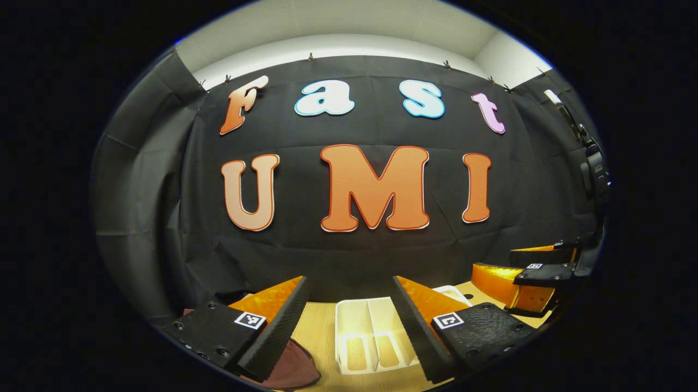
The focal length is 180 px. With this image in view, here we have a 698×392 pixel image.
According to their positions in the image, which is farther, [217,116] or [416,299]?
[217,116]

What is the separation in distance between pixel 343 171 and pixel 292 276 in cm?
49.6

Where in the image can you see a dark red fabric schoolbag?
(294,369)

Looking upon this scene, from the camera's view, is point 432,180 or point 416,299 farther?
point 432,180

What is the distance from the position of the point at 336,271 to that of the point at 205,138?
0.903 metres

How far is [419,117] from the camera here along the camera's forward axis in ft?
1.804

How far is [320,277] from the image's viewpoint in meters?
0.602

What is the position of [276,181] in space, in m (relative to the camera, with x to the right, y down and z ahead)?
(-0.240, -0.073, 0.556)

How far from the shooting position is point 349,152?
54.8cm

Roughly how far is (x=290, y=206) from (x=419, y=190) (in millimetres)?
436

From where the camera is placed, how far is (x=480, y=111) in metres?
0.552

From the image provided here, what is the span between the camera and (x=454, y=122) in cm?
55.2

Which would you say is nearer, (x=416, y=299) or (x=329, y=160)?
(x=416, y=299)

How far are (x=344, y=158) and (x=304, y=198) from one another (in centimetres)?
20.2

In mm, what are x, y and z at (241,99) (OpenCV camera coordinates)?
(-485, -521, 560)

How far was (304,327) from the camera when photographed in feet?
1.501

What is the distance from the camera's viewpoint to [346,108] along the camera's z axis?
0.555 metres

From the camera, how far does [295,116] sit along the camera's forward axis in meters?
0.552
